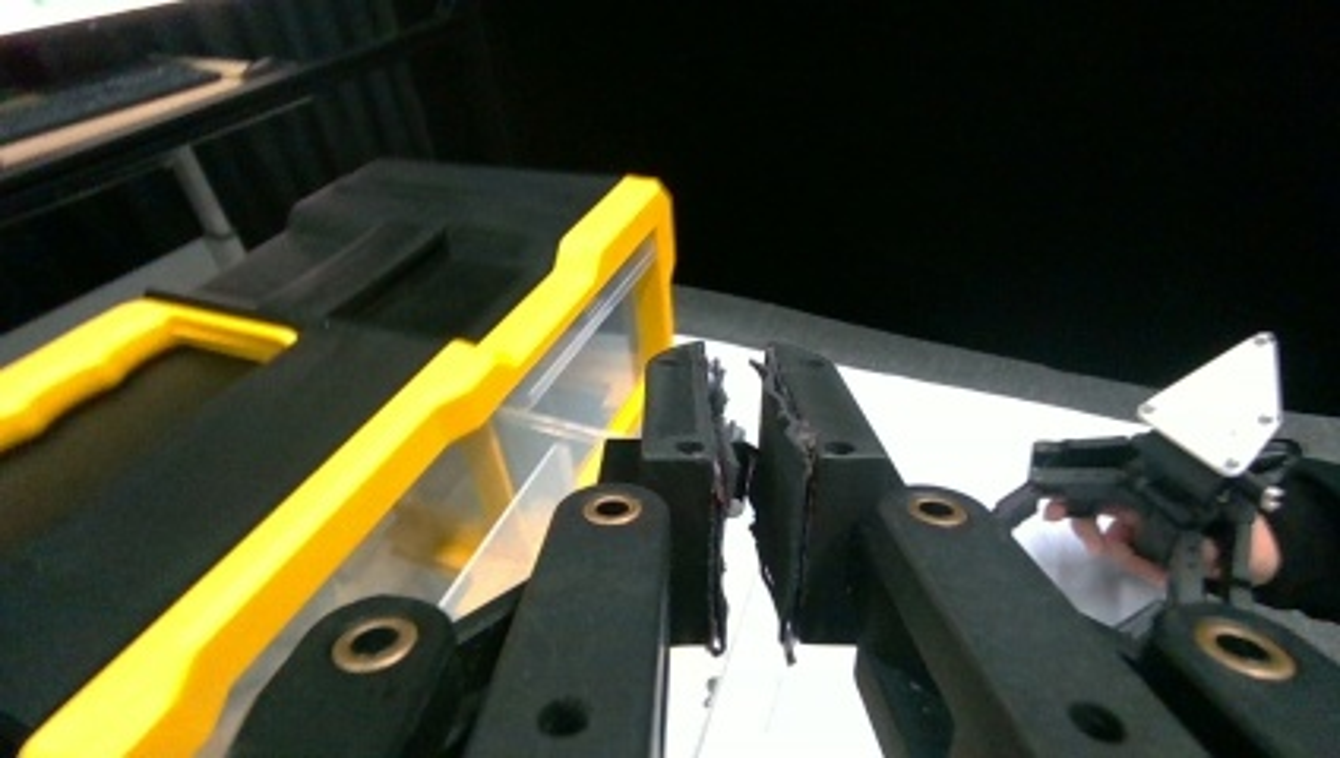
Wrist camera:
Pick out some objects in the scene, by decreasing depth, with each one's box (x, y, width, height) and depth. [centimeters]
1. black keyboard: [0, 60, 221, 85], 127.2 cm
2. white paper sheet: [667, 341, 493, 417], 43.1 cm
3. black and yellow toolbox: [0, 161, 673, 597], 19.0 cm

